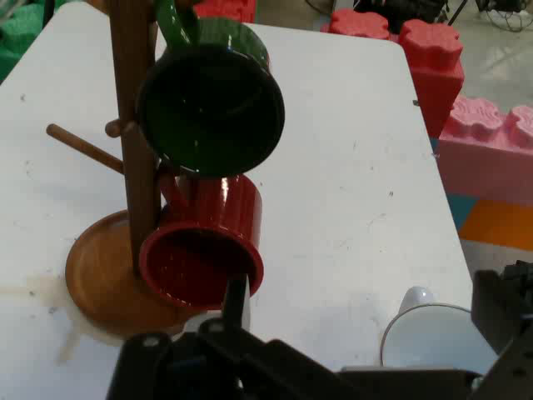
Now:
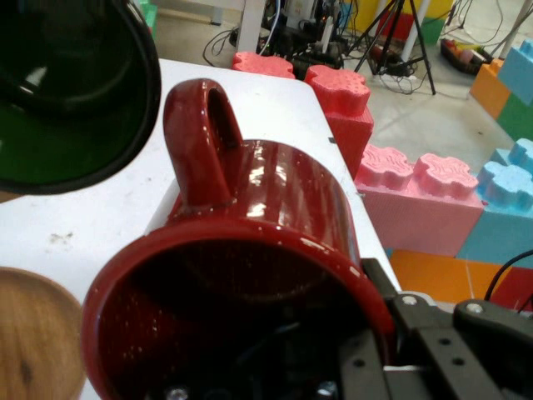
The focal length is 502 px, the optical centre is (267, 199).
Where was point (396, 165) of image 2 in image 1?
[486, 117]
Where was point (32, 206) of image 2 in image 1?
hidden
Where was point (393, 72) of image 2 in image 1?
[502, 6]
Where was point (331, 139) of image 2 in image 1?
[415, 102]
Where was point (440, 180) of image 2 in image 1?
[529, 133]
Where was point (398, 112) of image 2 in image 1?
[503, 52]
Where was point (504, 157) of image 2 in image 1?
out of view
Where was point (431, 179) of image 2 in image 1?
[520, 132]
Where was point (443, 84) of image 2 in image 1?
out of view
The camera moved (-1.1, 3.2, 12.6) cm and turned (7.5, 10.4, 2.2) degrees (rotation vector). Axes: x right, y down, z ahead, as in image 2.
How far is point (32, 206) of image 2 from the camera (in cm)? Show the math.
In image 1: hidden, so can't triangulate
Depth by eye ≈ 46.1 cm
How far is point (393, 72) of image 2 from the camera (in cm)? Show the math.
In image 1: (502, 6)
Lens distortion: small
Corrected for the turn = (502, 6) rotated by (-7.5, -10.4, -2.2) degrees = (386, 81)
Shift in y = 81 − 72 = 9 px, too small to triangulate
Depth by eye ≈ 254.7 cm
